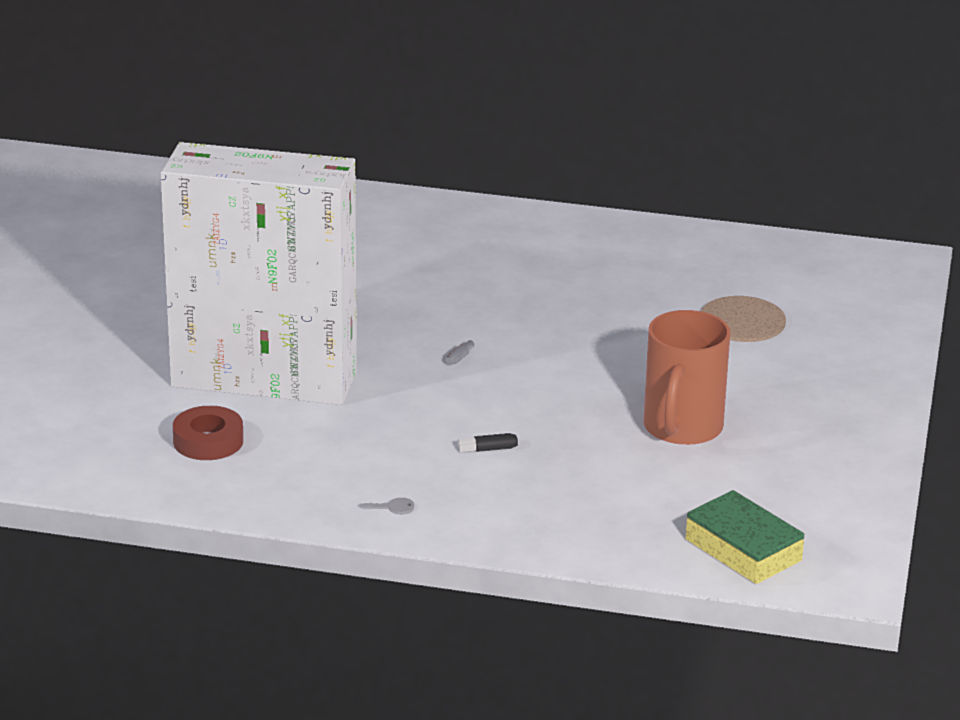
Prompt: Looking at this photo, what's the depth of the sponge located at [745, 536]? In metres, please. A rough figure will do. Tell me briefly.
Response: I'd estimate 2.3 m.

Prompt: Looking at this photo, what's the depth of the box located at [260, 272]? In metres, please. A rough figure will do. Tell me briefly.
Response: I'd estimate 2.5 m.

Prompt: Looking at this photo, what's the depth of point [726, 528]? In metres, please. A rough figure will do. Tell me briefly.
Response: I'd estimate 2.3 m.

Prompt: Looking at this photo, what's the depth of the plug located at [488, 442]? In metres, please. A rough figure will do. Tell me briefly.
Response: I'd estimate 2.5 m.

Prompt: Looking at this photo, what's the depth of point [199, 446]? In metres, please. A rough figure will do. Tell me briefly.
Response: I'd estimate 2.5 m.

Prompt: Looking at this photo, what's the depth of the mug located at [686, 376]? In metres, please. A rough figure will do. Tell me briefly.
Response: I'd estimate 2.5 m.

